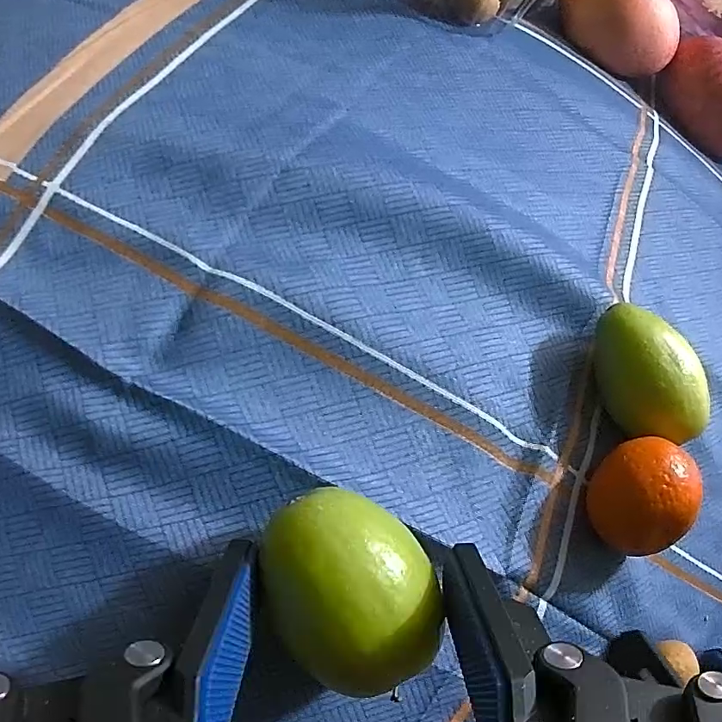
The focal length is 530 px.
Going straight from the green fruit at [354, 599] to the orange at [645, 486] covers ten centimetres.
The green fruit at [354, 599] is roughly three centimetres across.
